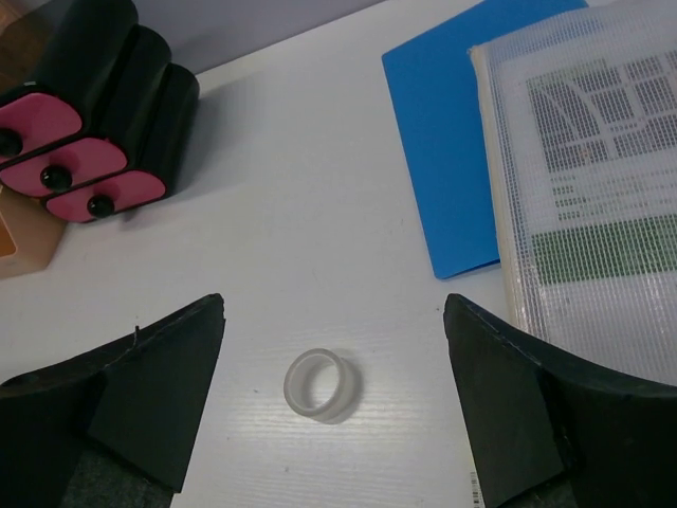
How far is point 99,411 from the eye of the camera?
7.7 centimetres

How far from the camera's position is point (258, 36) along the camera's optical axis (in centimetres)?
60.9

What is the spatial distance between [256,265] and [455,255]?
0.19 metres

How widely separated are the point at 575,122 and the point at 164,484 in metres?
0.35

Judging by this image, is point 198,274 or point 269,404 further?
point 198,274

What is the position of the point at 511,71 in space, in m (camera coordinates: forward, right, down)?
(0.368, 0.147, -0.161)

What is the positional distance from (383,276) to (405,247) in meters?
0.03

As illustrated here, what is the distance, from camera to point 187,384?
0.387ft

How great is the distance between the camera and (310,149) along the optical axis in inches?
18.22

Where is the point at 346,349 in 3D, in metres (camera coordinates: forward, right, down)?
(0.329, 0.000, 0.077)

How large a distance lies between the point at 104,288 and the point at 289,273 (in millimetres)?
254

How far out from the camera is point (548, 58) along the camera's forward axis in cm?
36.0

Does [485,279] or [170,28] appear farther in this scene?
[170,28]

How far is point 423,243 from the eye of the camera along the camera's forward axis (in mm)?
348

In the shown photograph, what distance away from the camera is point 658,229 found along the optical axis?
0.27 metres

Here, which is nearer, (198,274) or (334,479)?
(334,479)

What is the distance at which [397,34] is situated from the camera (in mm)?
503
